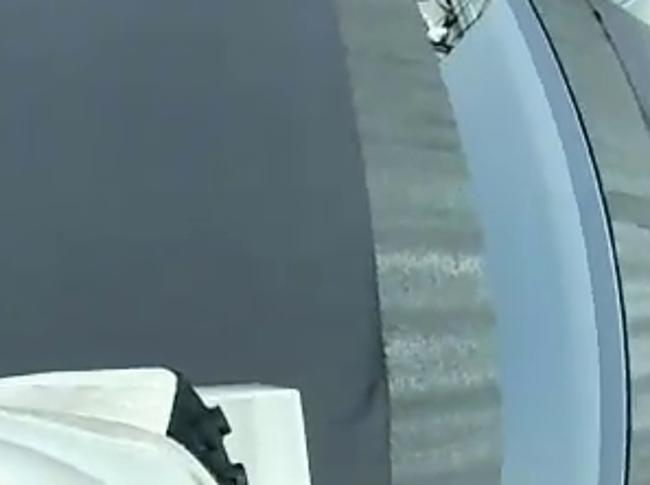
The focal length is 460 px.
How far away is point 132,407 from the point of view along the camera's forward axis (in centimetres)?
9.9

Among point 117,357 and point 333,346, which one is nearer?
point 117,357

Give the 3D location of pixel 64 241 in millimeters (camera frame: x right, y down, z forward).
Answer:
(-217, -8, 347)

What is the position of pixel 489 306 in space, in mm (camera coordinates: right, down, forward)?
(170, 60, 454)

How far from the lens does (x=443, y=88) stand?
52.0cm

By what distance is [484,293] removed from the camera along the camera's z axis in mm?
456

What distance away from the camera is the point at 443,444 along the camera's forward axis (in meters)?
0.40

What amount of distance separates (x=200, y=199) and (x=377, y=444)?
0.26 metres

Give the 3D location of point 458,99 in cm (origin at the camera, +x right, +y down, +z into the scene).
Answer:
(27.3, -29.5, 88.0)

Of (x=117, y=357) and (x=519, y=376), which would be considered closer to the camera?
(x=117, y=357)

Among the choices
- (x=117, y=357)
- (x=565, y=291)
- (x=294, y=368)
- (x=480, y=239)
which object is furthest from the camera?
(x=565, y=291)

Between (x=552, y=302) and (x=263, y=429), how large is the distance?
574 millimetres

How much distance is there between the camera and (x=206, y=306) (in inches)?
14.40

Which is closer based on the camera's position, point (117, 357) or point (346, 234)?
point (117, 357)

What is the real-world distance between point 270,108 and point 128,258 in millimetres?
199

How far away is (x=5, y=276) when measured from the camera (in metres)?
0.32

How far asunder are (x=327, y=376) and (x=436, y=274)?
0.15m

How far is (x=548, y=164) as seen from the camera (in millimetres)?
671

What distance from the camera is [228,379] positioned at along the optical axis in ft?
1.16

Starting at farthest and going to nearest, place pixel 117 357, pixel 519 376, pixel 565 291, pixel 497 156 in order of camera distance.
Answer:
pixel 497 156 > pixel 519 376 > pixel 565 291 > pixel 117 357

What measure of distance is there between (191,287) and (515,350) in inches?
21.93

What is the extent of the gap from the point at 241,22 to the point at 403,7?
0.22 metres

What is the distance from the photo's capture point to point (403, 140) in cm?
47.4
